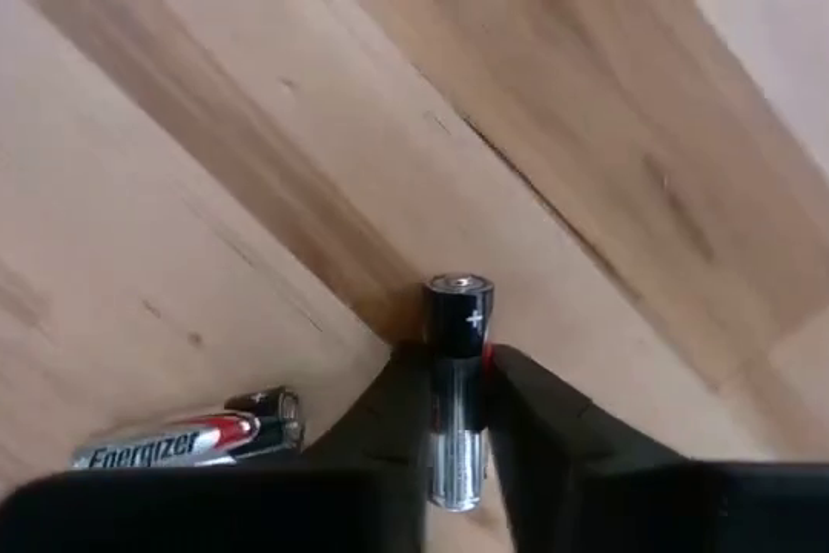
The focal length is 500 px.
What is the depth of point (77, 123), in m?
0.09
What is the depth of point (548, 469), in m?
0.07
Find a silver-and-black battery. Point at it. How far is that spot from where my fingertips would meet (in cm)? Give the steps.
Where the fingertips would meet: pixel (465, 363), depth: about 10.9 cm
Silver-and-black battery: pixel (461, 292), depth: about 9.1 cm
Forward = object depth - fingertip depth = 9.1 - 10.9 = -1.8 cm
Right of the fingertips: about -0.3 cm
Down from the fingertips: about -1.6 cm
Total distance = sqrt(forward^2 + right^2 + down^2) = sqrt((-1.8)^2 + (-0.3)^2 + (-1.6)^2) = 2.4 cm
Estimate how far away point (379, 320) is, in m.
0.10
